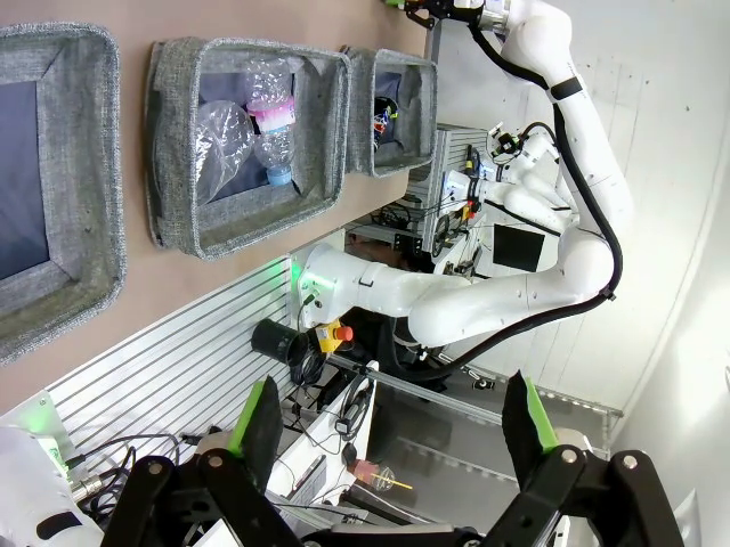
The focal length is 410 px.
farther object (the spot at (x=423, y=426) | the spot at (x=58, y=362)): spot at (x=423, y=426)
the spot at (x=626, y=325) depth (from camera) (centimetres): 327.2
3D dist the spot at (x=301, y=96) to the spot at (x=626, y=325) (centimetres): 372.3
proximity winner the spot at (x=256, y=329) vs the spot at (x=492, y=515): spot at (x=256, y=329)
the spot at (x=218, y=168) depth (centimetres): 40.5
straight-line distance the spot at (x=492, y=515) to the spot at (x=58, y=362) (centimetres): 318.7
